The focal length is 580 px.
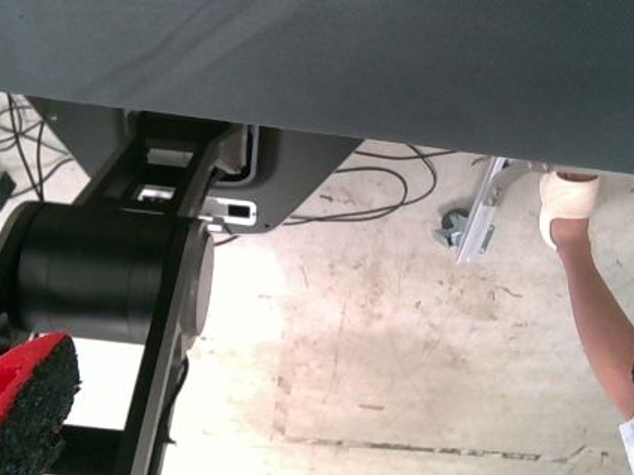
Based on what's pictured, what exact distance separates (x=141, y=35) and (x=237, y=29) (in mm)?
33

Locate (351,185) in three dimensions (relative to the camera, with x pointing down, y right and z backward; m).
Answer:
(-0.134, 0.087, -1.471)

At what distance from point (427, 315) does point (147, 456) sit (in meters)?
1.523

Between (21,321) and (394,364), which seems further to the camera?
(394,364)

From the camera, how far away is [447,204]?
59.16 inches

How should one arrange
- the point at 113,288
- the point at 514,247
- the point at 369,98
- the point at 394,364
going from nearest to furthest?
the point at 369,98
the point at 113,288
the point at 514,247
the point at 394,364

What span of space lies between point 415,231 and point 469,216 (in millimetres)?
245

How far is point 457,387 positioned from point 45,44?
7.149ft

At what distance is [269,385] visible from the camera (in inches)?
87.97

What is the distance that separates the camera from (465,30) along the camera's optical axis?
0.186 meters

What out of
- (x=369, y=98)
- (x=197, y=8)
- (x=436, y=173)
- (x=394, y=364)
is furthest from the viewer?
(x=394, y=364)

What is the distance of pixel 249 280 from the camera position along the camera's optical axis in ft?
5.816

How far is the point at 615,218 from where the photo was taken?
4.927 feet

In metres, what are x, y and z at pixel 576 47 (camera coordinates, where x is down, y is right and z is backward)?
(-0.063, 0.085, -0.188)

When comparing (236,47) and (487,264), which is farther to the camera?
(487,264)

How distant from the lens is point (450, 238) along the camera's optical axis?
1.463 meters

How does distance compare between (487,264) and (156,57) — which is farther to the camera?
(487,264)

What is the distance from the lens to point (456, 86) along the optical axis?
7.87 inches

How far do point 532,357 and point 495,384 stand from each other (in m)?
0.209

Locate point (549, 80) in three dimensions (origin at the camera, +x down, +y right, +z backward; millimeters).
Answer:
(-54, 80, -197)

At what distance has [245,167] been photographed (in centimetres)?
93.7

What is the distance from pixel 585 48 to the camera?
0.618 ft

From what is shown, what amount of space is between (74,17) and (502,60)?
5.63 inches
